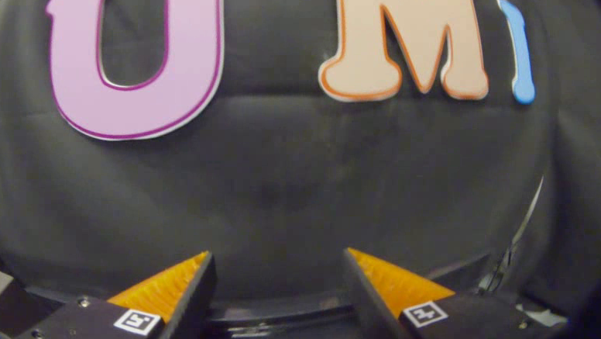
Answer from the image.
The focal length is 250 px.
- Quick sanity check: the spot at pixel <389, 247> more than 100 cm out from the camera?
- No.
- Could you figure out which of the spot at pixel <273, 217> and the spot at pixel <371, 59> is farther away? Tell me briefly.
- The spot at pixel <273, 217> is further.
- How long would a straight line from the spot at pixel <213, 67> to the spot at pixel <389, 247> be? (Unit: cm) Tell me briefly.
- Looks like 40.1 cm.
